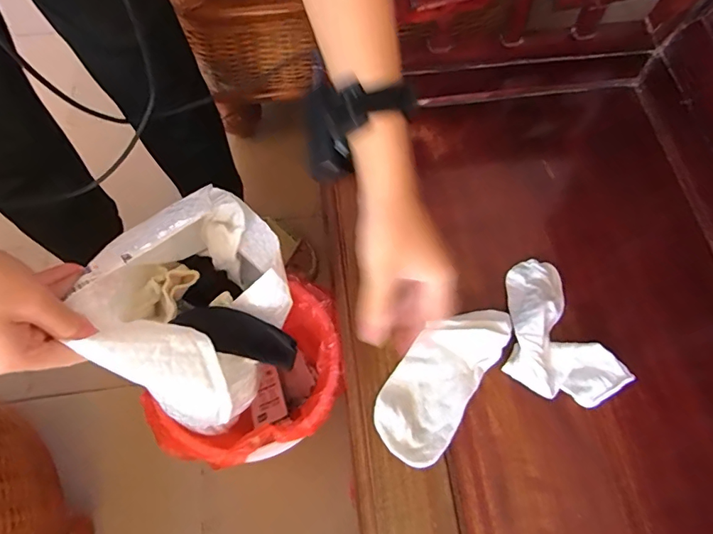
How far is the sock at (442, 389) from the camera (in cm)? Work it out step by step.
Opposite edges: (495, 310), (404, 463)
Actual span ~ 17.4 cm
Span in pixels = sqrt((495 - 404)**2 + (463 - 310)**2) = 178 px
Focal length ~ 460 px
Depth = focal length * actual span / span in pixels = 460 * 17.4 / 178 = 45.0 cm
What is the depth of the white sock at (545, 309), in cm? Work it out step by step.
Opposite edges: (508, 271), (603, 402)
Actual span ~ 16.5 cm
Span in pixels = sqrt((603 - 508)**2 + (402 - 271)**2) = 162 px
Depth = focal length * actual span / span in pixels = 460 * 16.5 / 162 = 46.9 cm
